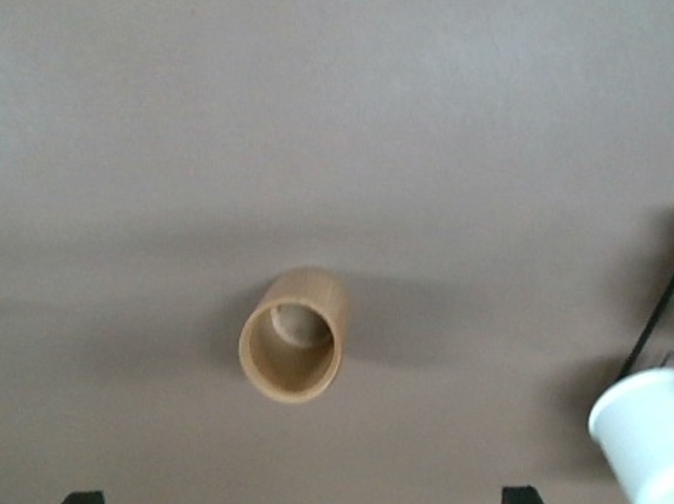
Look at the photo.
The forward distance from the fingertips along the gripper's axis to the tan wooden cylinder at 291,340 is 42 cm.
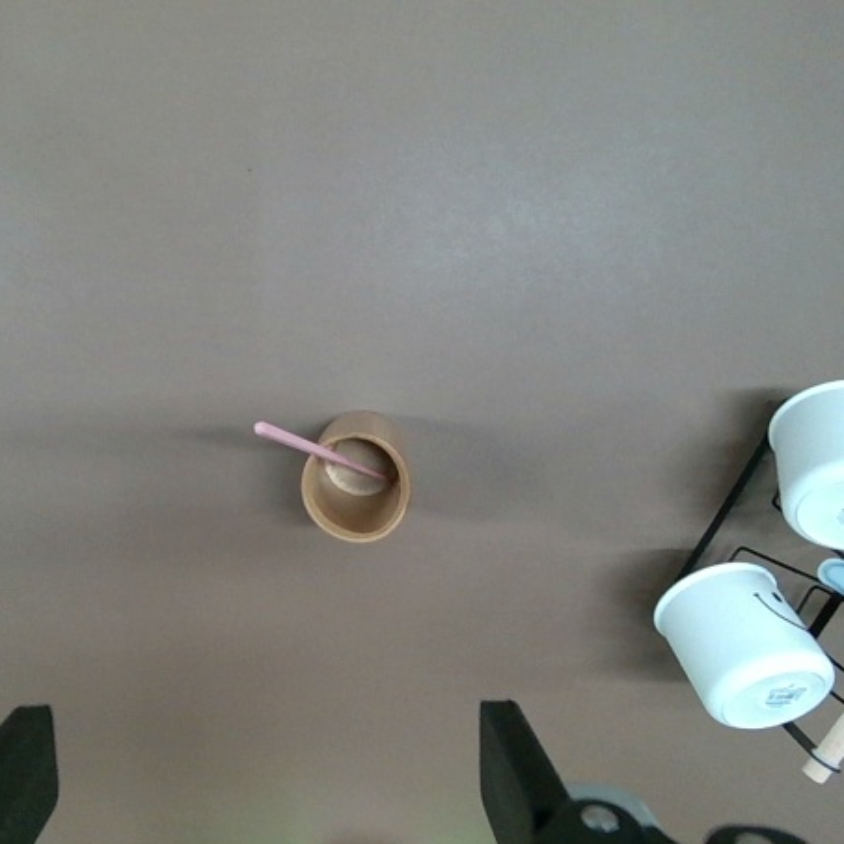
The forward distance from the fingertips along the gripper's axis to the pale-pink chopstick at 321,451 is 36 cm.
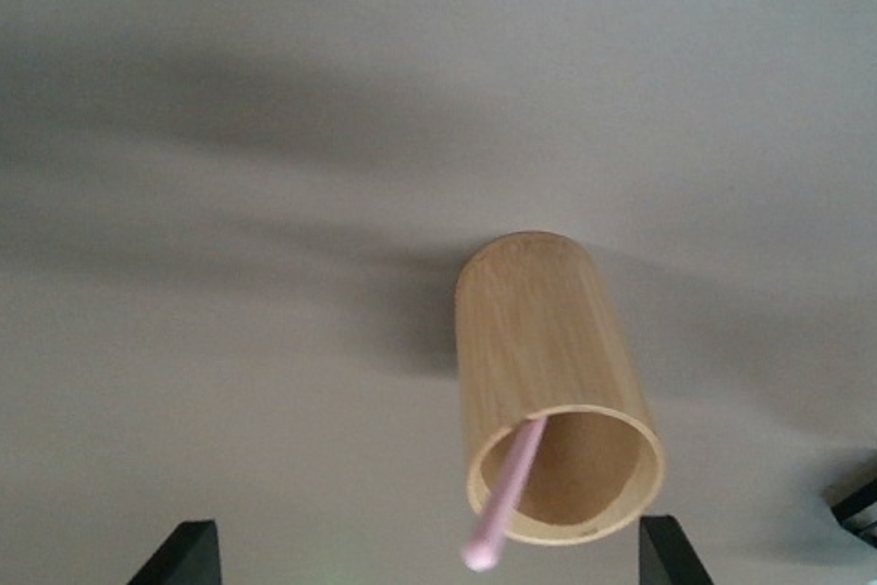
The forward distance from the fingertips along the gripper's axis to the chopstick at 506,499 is 4 cm.
